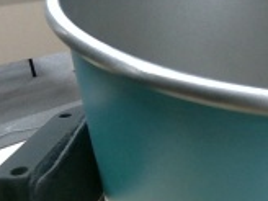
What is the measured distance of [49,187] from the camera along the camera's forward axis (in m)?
0.08

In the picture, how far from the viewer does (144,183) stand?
6.4 cm

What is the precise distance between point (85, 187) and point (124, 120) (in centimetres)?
3.8

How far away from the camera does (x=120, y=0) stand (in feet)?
0.32

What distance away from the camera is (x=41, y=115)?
1.89m

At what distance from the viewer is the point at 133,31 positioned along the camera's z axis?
10.4 centimetres

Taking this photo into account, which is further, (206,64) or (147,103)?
(206,64)

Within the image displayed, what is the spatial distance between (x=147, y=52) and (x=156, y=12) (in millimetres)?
13

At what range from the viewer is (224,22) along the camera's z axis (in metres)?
0.12

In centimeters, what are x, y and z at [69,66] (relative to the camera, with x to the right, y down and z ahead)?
(-39.7, -22.1, 240.1)

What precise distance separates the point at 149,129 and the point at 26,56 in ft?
5.42

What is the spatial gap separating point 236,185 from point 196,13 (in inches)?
3.07

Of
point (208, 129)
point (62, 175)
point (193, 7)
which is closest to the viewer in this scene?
point (208, 129)

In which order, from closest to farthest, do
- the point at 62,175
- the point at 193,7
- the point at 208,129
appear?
1. the point at 208,129
2. the point at 62,175
3. the point at 193,7

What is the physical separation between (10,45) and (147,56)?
1.56 m

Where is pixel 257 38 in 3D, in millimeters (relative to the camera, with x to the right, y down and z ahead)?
(44, -22, 122)

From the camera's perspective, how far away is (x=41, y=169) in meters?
0.07

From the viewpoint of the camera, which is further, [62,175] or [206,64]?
[206,64]

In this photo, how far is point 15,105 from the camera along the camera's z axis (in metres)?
2.00

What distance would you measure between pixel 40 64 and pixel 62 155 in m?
2.46

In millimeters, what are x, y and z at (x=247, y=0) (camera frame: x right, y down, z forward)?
(39, -35, 117)

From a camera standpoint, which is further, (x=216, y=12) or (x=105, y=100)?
(x=216, y=12)

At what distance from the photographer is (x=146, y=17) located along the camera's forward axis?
10.7cm
